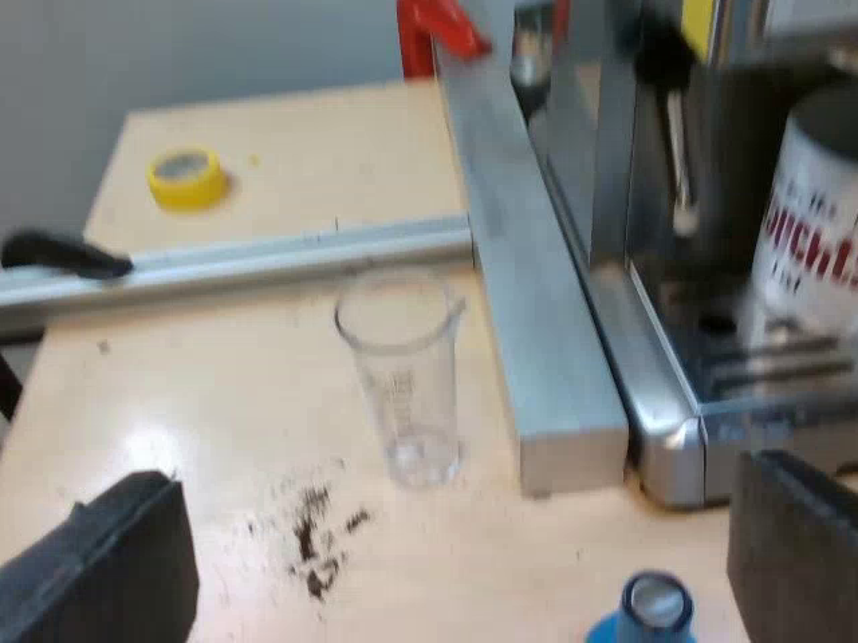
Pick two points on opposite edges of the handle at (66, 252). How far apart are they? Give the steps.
Physical span ≈ 2.2 cm
Opposite edges: (65, 269), (69, 236)
Apparent span = √((69 − 65)² + (269 − 236)²) = 33 px
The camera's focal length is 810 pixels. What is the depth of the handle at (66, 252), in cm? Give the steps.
Distance from the camera = focal length × physical span / apparent span = 810 × 2.2 / 33 = 54.0 cm
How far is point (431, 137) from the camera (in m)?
0.660
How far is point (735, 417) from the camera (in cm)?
36.5
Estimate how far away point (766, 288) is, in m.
0.409
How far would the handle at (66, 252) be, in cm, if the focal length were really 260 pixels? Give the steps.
Distance from the camera = focal length × physical span / apparent span = 260 × 2.2 / 33 = 17.3 cm
